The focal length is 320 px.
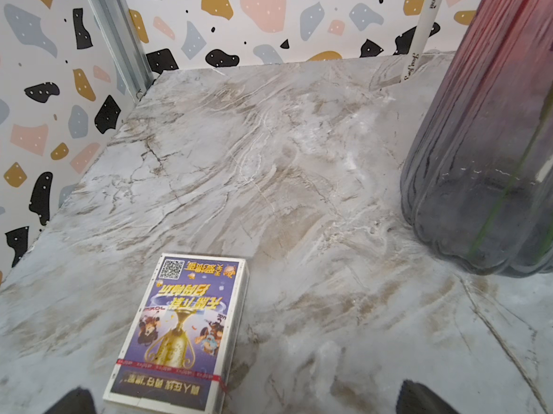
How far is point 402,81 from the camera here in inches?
14.54

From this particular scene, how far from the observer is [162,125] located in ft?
1.187

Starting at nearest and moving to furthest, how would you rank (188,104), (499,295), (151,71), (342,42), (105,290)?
(499,295)
(105,290)
(188,104)
(342,42)
(151,71)

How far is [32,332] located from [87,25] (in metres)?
0.366

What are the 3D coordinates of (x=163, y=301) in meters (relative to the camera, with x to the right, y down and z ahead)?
(-0.071, 0.055, 0.188)

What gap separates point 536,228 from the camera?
16.6cm

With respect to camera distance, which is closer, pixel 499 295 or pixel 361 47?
pixel 499 295

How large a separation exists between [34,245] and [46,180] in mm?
131

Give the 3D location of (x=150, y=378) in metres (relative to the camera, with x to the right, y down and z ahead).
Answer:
(-0.067, 0.085, 0.158)

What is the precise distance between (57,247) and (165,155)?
129 mm

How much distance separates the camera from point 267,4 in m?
0.393

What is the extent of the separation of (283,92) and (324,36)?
0.094 metres

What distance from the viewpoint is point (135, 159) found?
0.323m

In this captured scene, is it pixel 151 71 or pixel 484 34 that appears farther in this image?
pixel 151 71

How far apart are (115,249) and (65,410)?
18.5 centimetres

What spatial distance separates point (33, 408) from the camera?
0.166 meters

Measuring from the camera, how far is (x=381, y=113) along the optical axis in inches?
13.07

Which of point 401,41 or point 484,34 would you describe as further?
point 401,41

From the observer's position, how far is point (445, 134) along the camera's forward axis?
175 millimetres

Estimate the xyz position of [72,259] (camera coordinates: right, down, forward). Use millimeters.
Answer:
(-166, 40, 240)

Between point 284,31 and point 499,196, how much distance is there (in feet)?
1.101

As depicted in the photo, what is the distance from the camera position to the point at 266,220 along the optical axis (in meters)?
0.250

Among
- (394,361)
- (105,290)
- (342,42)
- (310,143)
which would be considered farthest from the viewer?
(342,42)
